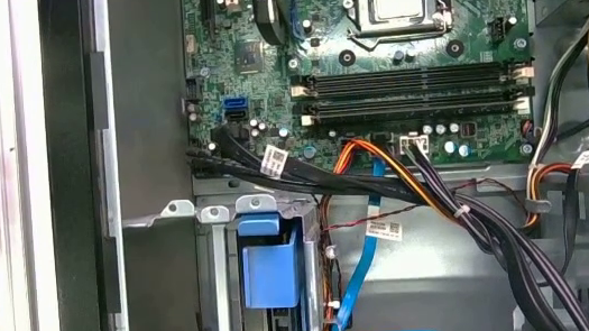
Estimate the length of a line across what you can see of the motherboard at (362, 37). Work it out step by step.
True span: about 24.5 cm
Opposite edges: (185, 42), (529, 33)
Span in the image = sqrt((529 - 185)^2 + (42 - 33)^2) = 344 px
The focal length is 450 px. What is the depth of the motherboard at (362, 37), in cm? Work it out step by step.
Distance = focal length * true span / span in the image = 450 * 24.5 / 344 = 32.0 cm
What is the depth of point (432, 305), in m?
0.334
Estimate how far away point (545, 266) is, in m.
0.231
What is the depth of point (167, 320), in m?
0.277
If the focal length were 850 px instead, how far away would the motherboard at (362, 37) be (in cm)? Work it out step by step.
Distance = focal length * true span / span in the image = 850 * 24.5 / 344 = 60.5 cm
